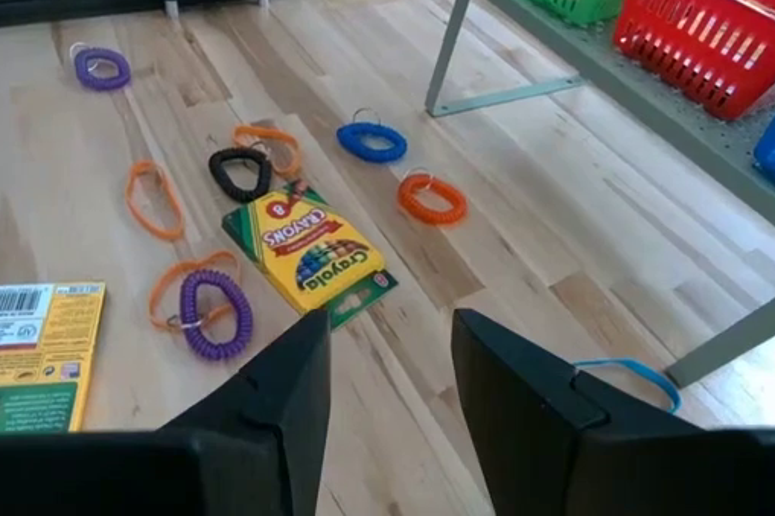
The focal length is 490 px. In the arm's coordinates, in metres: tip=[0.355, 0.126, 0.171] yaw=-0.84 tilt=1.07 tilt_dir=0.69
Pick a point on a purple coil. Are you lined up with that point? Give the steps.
Purple coil: at (213, 350)
Going straight down, the gripper lands at: (350, 510)
Offset right in the image ≈ -0.082 m
Offset up in the image ≈ 0.079 m
Image right, in the arm's axes = (cos(yaw), sin(yaw)) = (cos(-0.84), sin(-0.84)) = (0.667, -0.745)
Image up, in the arm's axes = (-sin(yaw), cos(yaw)) = (0.745, 0.667)
Move = offset right × image right + offset up × image up = -0.082 × (0.667, -0.745) + 0.079 × (0.745, 0.667) = (0.004, 0.114) m
Goal = tip + move = (0.355, 0.126) + (0.004, 0.114) = (0.359, 0.240) m
Distance to move = √(0.004² + 0.114²) = 0.114 m
Lined up (within 0.02 m)? 0.114 ≥ 0.02, so no
